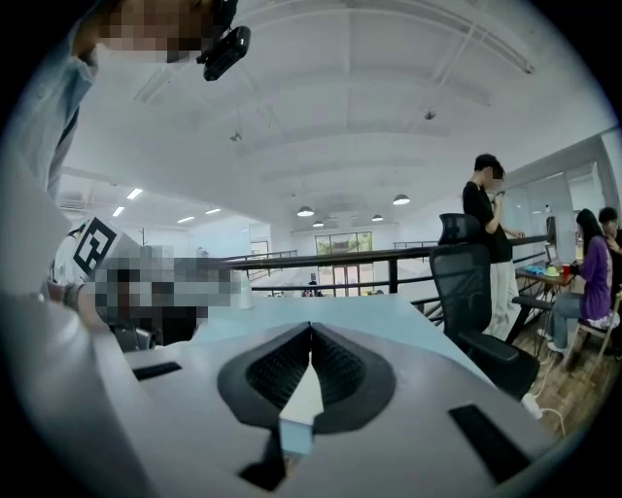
- how far away is the spot at pixel (268,316) from the camera in this shot
- Around 0.68 m.
- If I'm looking through this camera, how far away is the spot at pixel (252,208)?
- Around 4.14 m.
- What is the Euclidean distance between the spot at pixel (221,164) and the spot at pixel (252,208)?
- Around 1.57 m.
- What is the direct line distance between the spot at pixel (268,316) and the spot at pixel (265,168)?
- Around 4.36 m.
